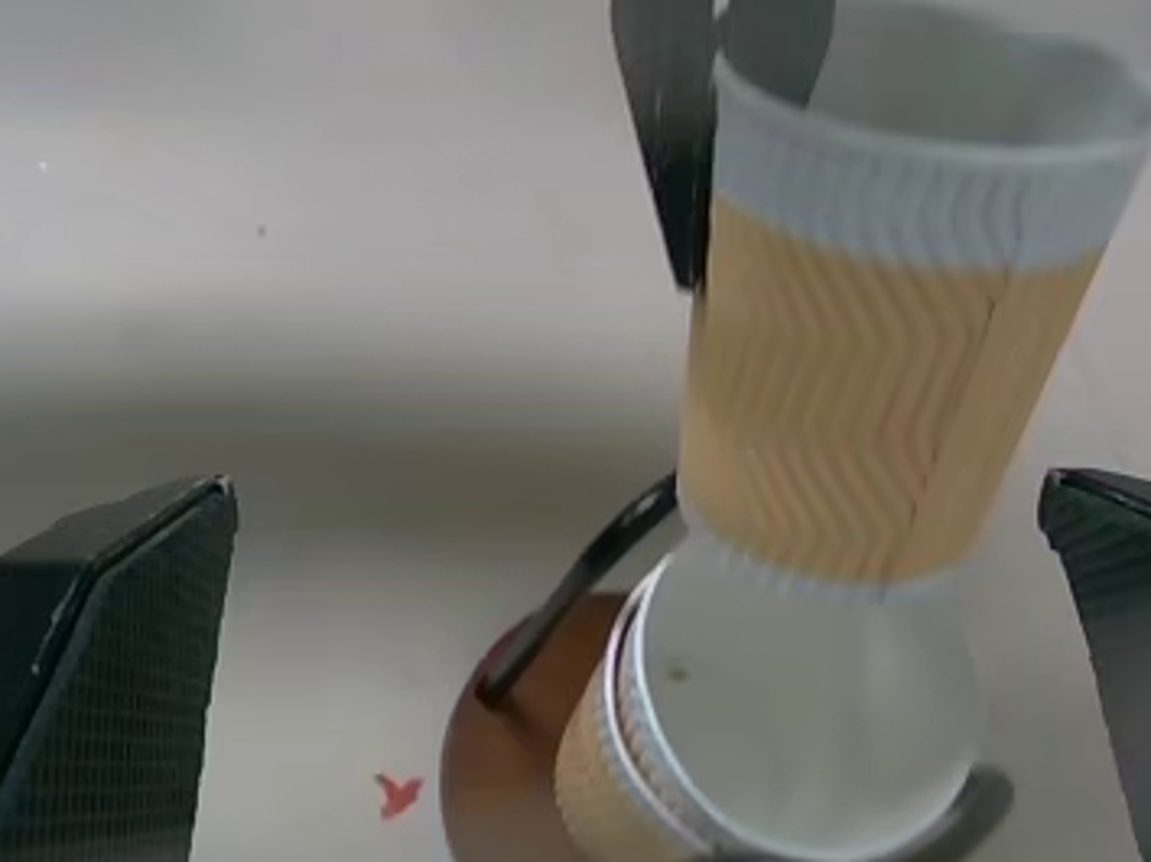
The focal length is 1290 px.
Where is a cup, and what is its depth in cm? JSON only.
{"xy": [908, 219], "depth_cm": 16.7}
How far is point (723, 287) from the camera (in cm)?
19.2
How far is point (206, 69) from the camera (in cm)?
41.9
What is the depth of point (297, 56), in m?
0.429
